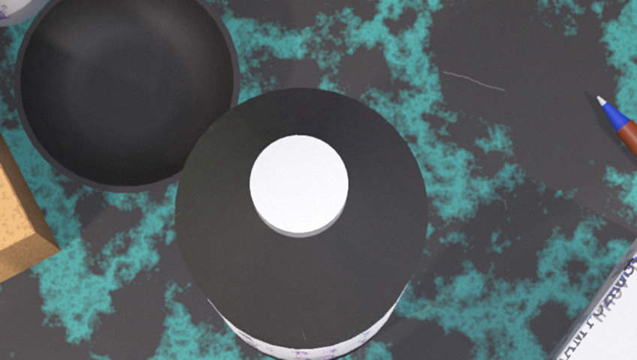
Question: Is it more than 43cm from the camera to the surface at [203, 141]? Write 1 for yes and 0 for no.
Answer: 1

Question: Is it more than 50cm from the camera to the bowl near [124, 88]? Write 1 for yes and 0 for no.
Answer: 1

Question: Is it more than 100cm from the camera to the surface at [604, 337]? Write 1 for yes and 0 for no.
Answer: 0

Question: Is it more than 30cm from the camera to the bottle near [302, 221]? Write 1 for yes and 0 for no.
Answer: 1

Question: Is it more than 38cm from the camera to the surface at [17, 7]? Write 1 for yes and 0 for no.
Answer: 1

